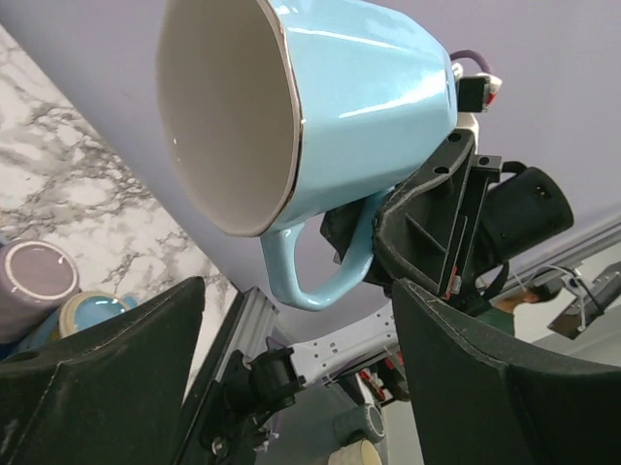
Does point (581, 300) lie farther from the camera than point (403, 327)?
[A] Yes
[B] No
[A] Yes
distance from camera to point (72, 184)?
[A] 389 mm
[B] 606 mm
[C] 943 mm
[B] 606 mm
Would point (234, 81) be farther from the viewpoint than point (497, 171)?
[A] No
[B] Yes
[A] No
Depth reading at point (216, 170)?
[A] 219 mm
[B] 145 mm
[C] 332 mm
[B] 145 mm
